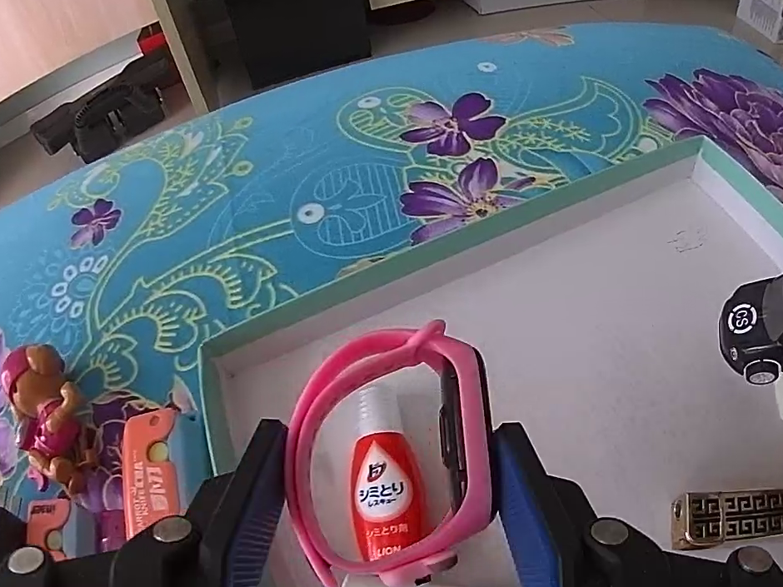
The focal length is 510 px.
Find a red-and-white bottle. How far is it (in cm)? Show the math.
Pixel: (386, 483)
Endpoints: (350, 476), (417, 464)
Size in pixels = sqrt((417 - 350)^2 + (476 - 464)^2) = 68 px
Actual size ≈ 2.5 cm
Distance = focal length * actual size / size in pixels = 510 * 2.5 / 68 = 18.8 cm
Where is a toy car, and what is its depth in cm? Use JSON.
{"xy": [780, 325], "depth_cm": 12.2}
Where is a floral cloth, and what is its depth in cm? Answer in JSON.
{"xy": [243, 209], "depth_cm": 29.1}
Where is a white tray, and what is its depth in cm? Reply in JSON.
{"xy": [590, 295], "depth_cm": 22.8}
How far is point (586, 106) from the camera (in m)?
0.305
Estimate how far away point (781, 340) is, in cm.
12.2
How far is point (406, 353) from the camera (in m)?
0.118
